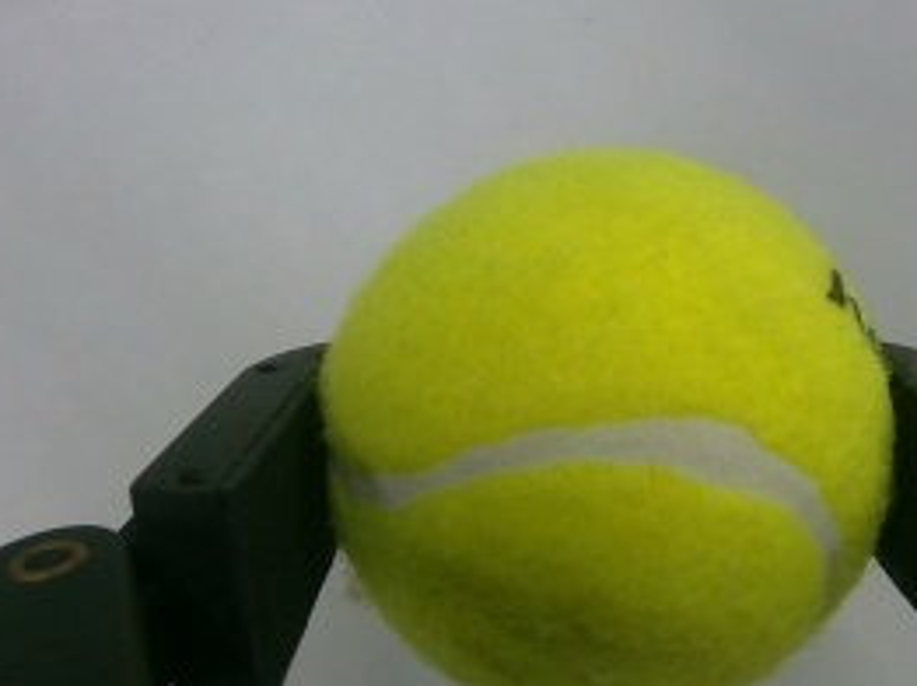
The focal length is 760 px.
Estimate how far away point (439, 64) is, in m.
0.179
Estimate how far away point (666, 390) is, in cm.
6.9
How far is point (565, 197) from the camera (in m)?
0.076
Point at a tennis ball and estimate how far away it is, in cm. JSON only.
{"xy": [607, 404], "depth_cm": 6.9}
